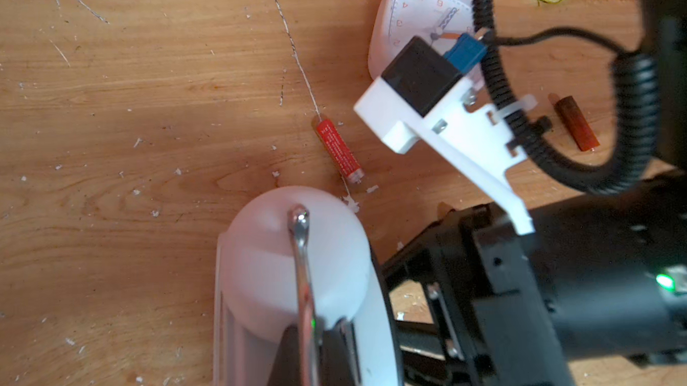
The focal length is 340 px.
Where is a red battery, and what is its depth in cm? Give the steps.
Pixel: (339, 151)
Edge pixels: (319, 116), (357, 183)
Size in the image = √((357 - 319)² + (183 - 116)²) = 77 px
Real size ≈ 5.3 cm
Depth = focal length × real size / size in the image = 340 × 5.3 / 77 = 23.4 cm
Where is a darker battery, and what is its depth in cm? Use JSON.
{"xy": [575, 123], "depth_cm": 30.7}
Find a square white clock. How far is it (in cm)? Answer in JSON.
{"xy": [413, 10], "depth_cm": 27.2}
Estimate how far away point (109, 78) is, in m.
0.24
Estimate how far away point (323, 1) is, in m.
0.30
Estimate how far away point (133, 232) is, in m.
0.21
